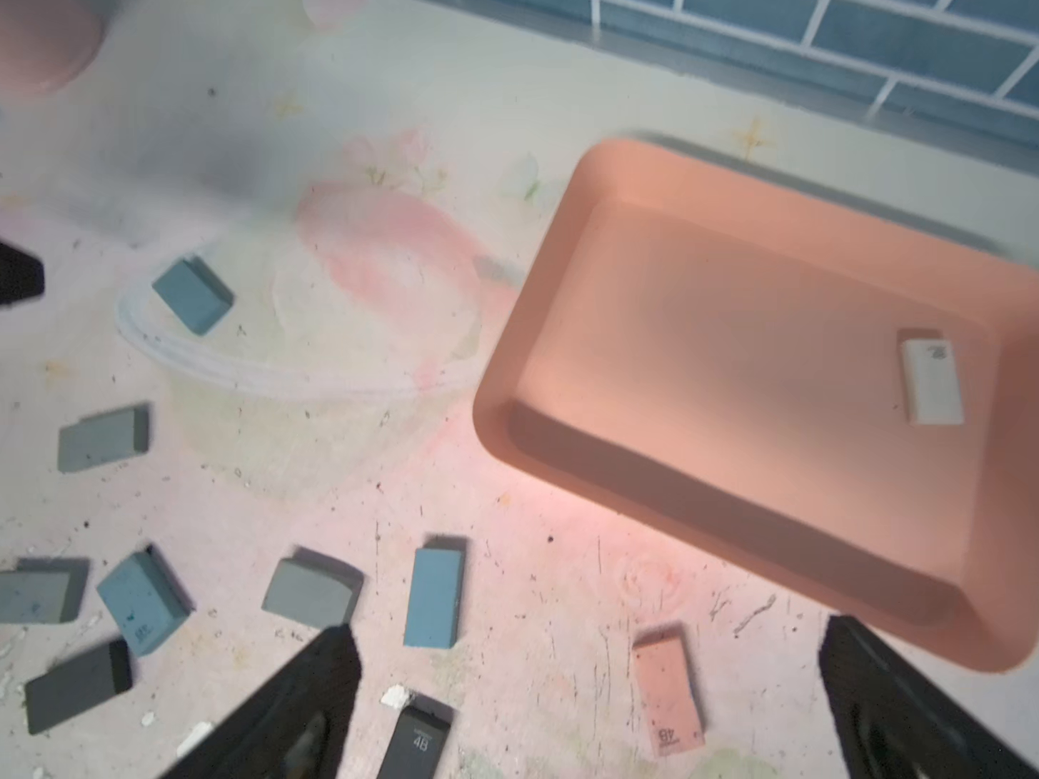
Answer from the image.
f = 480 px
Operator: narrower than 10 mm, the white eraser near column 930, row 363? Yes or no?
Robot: no
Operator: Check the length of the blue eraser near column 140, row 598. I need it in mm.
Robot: About 47 mm, I think.
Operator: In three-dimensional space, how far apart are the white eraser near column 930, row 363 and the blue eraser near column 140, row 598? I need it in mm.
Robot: Close to 452 mm.
